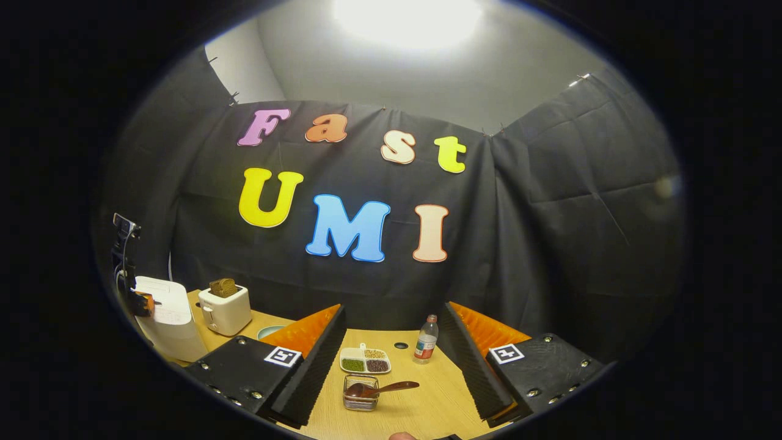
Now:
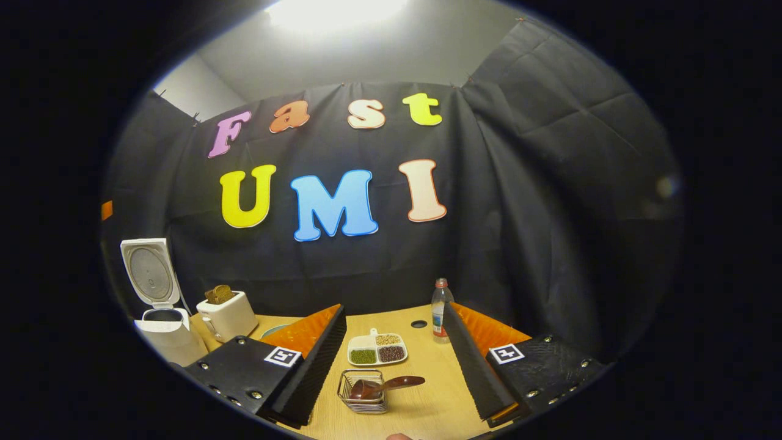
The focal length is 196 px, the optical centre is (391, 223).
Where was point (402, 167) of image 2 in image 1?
[418, 209]
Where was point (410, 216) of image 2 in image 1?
[415, 255]
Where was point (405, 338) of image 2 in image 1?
[389, 355]
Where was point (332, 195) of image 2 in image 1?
[350, 220]
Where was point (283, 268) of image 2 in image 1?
[287, 274]
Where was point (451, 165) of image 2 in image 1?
[461, 216]
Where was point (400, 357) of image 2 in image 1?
[384, 370]
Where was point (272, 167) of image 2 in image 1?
[300, 177]
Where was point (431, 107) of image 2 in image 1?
[458, 154]
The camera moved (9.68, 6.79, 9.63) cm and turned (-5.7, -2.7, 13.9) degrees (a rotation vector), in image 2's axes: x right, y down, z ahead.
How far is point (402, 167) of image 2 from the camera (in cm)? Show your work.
Same point in image 1: (418, 209)
Lens distortion: too large to triangulate
Depth by eye ≈ 84.1 cm
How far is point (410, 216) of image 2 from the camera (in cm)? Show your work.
Same point in image 1: (415, 255)
Lens distortion: small
Corrected for the turn = (415, 255) rotated by (5.7, 2.7, -13.9) degrees = (429, 228)
Parallax in x = 429 − 410 = 19 px
Pixels from centre = 429 − 391 = 38 px
Depth = (focal length × move right − pixels from centre × move ahead) ÷ parallax = (196 × 9.68 − 38 × 9.63) ÷ 19 = (1897.28 − 365.94) ÷ 19 = 1531.34 ÷ 19 = 80.6 cm
